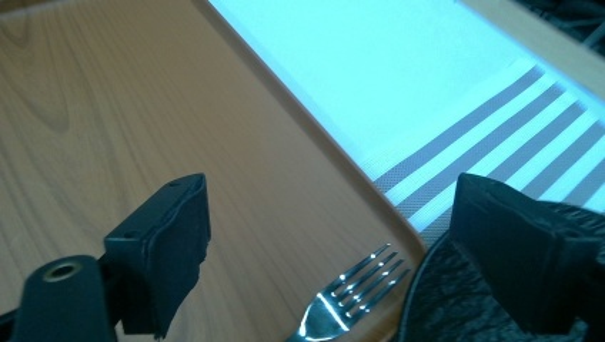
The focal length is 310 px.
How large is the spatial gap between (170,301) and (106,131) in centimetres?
19.1

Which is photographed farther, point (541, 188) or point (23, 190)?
point (541, 188)

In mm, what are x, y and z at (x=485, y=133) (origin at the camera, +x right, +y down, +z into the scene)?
(145, -30, 244)

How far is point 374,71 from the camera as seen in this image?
0.270m

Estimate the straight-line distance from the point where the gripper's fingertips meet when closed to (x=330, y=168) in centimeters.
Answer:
10.5

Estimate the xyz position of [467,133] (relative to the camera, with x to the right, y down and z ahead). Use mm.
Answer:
(130, -30, 243)

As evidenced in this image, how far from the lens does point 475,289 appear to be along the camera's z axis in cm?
17.1

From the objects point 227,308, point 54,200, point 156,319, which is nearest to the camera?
point 156,319

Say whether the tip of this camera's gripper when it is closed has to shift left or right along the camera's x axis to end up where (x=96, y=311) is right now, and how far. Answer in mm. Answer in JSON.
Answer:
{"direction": "left", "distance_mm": 42}

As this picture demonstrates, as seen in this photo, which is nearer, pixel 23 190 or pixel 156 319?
pixel 156 319

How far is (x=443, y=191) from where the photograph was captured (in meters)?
0.216

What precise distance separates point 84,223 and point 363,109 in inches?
8.17

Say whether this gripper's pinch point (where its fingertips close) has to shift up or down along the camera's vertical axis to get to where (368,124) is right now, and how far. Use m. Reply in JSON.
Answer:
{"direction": "up", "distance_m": 0.043}

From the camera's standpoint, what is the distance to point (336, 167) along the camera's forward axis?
216 millimetres

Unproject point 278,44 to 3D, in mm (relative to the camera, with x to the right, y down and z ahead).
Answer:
(-21, -113, 277)

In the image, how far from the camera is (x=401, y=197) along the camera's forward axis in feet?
0.696

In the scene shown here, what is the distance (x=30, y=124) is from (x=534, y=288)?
28.8cm

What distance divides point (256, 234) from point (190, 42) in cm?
18.2

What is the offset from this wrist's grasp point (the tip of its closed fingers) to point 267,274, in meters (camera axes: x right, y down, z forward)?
(-0.029, 0.054, 0.068)

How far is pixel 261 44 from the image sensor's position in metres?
0.275

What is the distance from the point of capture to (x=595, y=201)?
0.218m

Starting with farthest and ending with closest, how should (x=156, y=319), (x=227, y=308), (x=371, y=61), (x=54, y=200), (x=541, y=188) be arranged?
1. (x=371, y=61)
2. (x=541, y=188)
3. (x=54, y=200)
4. (x=227, y=308)
5. (x=156, y=319)

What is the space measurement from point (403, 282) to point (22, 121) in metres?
0.277

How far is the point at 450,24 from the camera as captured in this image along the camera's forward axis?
0.311 meters

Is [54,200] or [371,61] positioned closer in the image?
[54,200]

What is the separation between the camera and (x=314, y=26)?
29.3cm

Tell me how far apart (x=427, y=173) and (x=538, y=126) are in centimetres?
11.3
